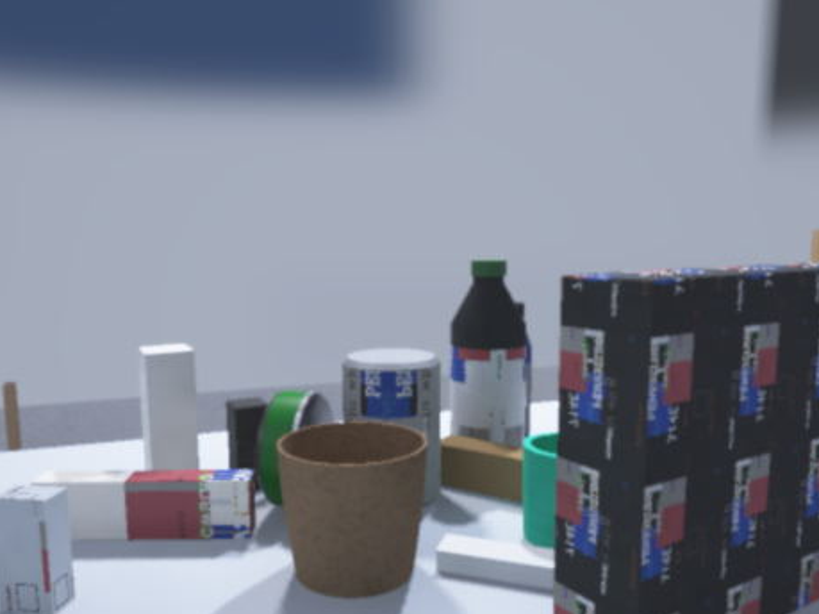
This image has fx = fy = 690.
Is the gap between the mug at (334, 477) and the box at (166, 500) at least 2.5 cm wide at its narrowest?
Yep.
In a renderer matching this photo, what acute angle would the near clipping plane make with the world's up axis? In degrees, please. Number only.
6
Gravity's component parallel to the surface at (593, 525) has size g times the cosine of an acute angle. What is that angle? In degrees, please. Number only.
0
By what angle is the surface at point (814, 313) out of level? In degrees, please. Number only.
90
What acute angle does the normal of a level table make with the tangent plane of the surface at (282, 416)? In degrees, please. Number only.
49
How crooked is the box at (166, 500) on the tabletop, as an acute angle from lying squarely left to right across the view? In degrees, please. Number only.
2
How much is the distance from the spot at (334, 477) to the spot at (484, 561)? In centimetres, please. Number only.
10.8
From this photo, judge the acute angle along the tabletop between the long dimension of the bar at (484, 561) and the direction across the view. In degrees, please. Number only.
18
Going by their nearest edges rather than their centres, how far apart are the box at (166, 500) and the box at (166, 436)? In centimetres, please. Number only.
2.9
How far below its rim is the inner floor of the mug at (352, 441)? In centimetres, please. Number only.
7.7
